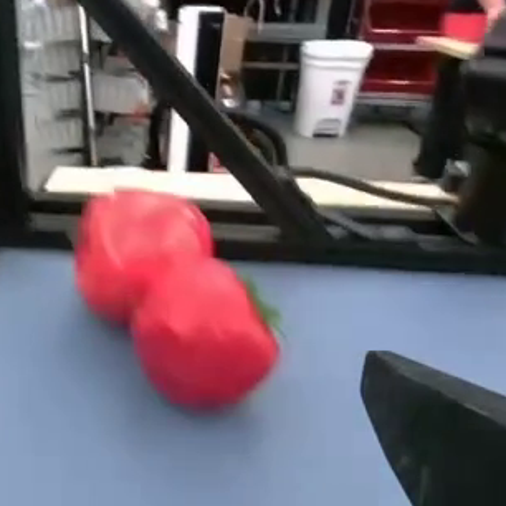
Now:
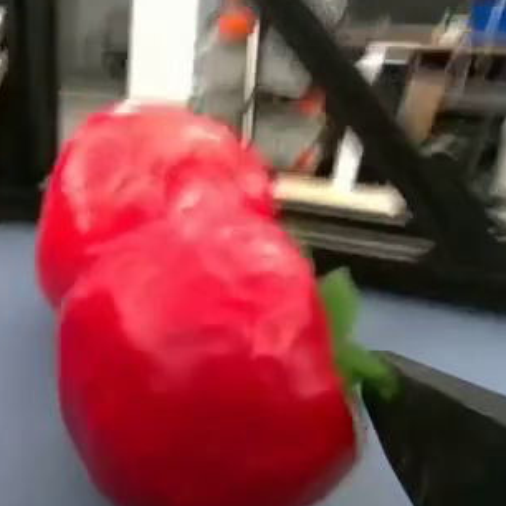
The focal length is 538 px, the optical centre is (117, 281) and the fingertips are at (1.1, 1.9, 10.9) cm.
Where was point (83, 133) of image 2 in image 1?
[100, 211]
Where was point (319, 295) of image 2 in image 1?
[249, 297]
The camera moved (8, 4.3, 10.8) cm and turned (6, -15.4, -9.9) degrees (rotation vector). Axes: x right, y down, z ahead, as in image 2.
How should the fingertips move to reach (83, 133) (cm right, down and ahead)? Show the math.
Match in image 1: (100, 211)
Lens distortion: small
Without the rotation = (100, 211) rotated by (-6, 15.4, 9.9) degrees = (254, 277)
Shift in x = 254 - 83 = 171 px
Pixels from centre = 254 - 117 = 137 px
Depth = (focal length * move right - pixels from centre * move ahead) / shift = (538 * 8 - 137 * 10.8) / 171 = (4304 - 1479.6) / 171 = 2824.4 / 171 = 16.5 cm
Right of the camera = (x - centre x) * depth / focal length = (83 - 117) * 16.5 / 538 = -1.0 cm
Down from the camera = (y - centre y) * depth / focal length = (133 - 281) * 16.5 / 538 = -4.5 cm
Offset = (right, down, depth) - fingertips = (-1.0, -4.5, 16.5) - (1.1, 1.9, 10.9) = (-2.1, -6.4, 5.6) cm
Between the fingers? no
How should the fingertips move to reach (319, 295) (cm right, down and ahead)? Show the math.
Match in image 1: (249, 297)
Lens distortion: small
Without the rotation = (249, 297) rotated by (-6, 15.4, 9.9) degrees = (409, 398)
Shift in y = 398 - 295 = 103 px
Pixels from centre = 398 - 281 = 117 px
Depth = (focal length * move down - pixels from centre * move ahead) / shift = (538 * 4.3 - 117 * 10.8) / 103 = (2313.4 - 1263.6) / 103 = 1049.8 / 103 = 10.2 cm
Right of the camera = (x - centre x) * depth / focal length = (319 - 117) * 10.2 / 538 = 3.8 cm
Down from the camera = (y - centre y) * depth / focal length = (295 - 281) * 10.2 / 538 = 0.3 cm
Offset = (right, down, depth) - fingertips = (3.8, 0.3, 10.2) - (1.1, 1.9, 10.9) = (2.7, -1.6, -0.7) cm
Between the fingers? maybe
